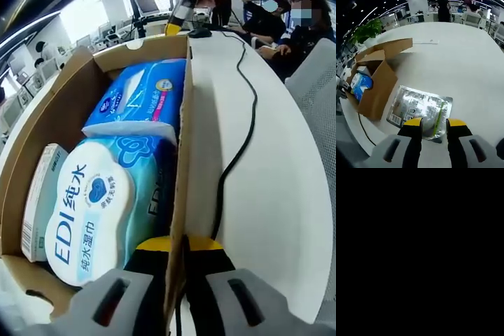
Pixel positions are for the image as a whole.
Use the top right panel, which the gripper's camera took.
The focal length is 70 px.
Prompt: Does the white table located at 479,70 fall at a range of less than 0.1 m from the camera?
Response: nope

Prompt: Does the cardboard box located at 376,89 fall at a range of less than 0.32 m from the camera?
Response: yep

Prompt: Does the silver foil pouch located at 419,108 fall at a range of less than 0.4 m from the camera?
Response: yep

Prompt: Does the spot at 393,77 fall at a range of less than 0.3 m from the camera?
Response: yep

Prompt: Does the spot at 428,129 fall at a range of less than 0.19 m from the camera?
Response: yep

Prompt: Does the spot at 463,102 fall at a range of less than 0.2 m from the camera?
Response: yep

